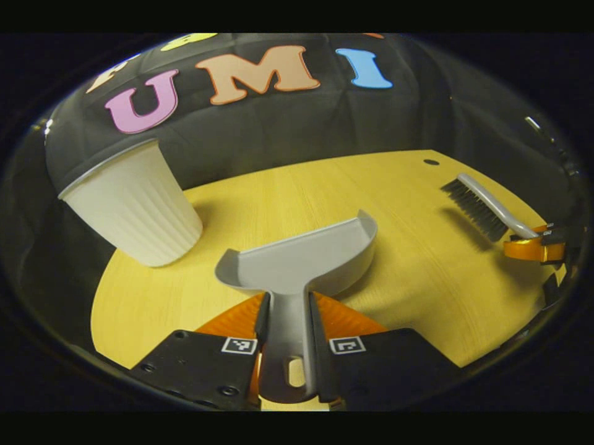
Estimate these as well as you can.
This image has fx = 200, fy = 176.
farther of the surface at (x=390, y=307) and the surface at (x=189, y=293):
the surface at (x=189, y=293)
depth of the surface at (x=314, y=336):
0.079 m
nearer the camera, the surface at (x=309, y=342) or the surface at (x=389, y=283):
the surface at (x=309, y=342)
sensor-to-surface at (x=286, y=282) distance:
0.197 m
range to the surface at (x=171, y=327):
0.191 m
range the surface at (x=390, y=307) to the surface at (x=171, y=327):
0.278 m
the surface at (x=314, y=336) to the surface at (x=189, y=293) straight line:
0.242 m
